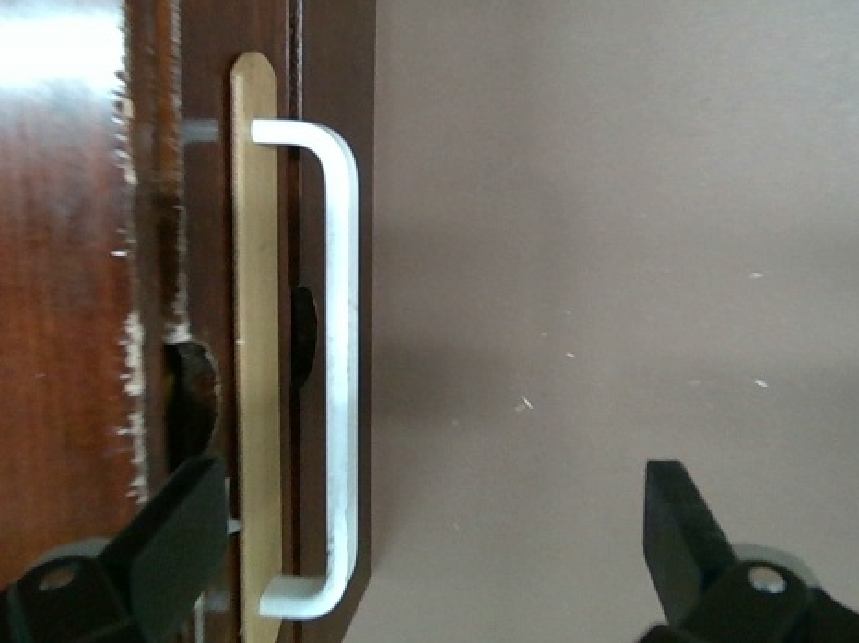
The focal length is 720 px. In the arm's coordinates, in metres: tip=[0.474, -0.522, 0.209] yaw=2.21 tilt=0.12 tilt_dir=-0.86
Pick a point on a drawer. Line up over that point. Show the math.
Drawer: pixel (253, 332)
Where the gripper would land: (508, 305)
Offset right in the image ≈ -0.069 m
Offset up in the image ≈ 0.024 m, after correcting for the viewing angle (in raw pixels, the point is below the landing spot)
Image right, in the arm's axes = (cos(yaw), sin(yaw)) = (cos(2.21), sin(2.21)) = (-0.597, 0.803)
Image up, in the arm's axes = (-sin(yaw), cos(yaw)) = (-0.803, -0.597)
Move = offset right * image right + offset up * image up = -0.069 * (-0.597, 0.803) + 0.024 * (-0.803, -0.597) = (0.022, -0.070) m
Target = tip + move = (0.474, -0.522) + (0.022, -0.070) = (0.496, -0.592) m
Length of the move = sqrt(0.022^2 + (-0.070)^2) = 0.073 m
Lined up before the move (within 0.02 m)? 0.073 >= 0.02, so no
